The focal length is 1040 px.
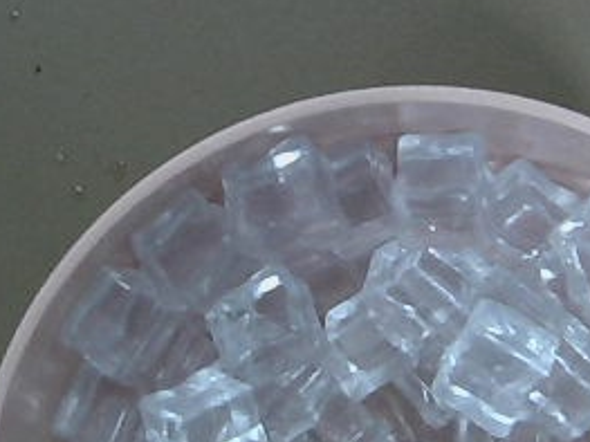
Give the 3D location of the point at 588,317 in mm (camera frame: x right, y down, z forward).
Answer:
(73, 24, 260)

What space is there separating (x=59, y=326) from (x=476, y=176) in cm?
10.5

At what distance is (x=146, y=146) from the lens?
0.322 meters

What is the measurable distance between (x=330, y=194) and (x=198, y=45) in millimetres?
90

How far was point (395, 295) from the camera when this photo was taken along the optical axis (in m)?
0.272

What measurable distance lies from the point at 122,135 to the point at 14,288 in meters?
0.059

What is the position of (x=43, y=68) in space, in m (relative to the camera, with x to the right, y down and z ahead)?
(-0.078, -0.047, 0.319)

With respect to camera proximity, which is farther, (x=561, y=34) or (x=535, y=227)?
(x=561, y=34)

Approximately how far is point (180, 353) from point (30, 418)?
4.1 centimetres

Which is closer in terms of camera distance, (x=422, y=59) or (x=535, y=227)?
(x=535, y=227)

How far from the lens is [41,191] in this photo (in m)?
0.323

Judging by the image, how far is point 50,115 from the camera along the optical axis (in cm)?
32.1

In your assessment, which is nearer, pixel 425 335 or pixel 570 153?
pixel 570 153

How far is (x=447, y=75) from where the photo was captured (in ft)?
1.047

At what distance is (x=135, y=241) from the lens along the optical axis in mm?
241

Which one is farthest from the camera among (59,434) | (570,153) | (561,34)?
(561,34)

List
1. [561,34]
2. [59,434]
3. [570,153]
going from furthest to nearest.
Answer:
[561,34]
[59,434]
[570,153]

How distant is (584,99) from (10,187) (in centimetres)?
18.0

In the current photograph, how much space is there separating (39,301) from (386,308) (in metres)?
0.092

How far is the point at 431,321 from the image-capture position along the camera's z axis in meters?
0.270

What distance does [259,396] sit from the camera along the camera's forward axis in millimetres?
275

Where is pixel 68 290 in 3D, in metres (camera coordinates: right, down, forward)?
(-0.051, 0.016, 0.234)

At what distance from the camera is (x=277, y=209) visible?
251mm
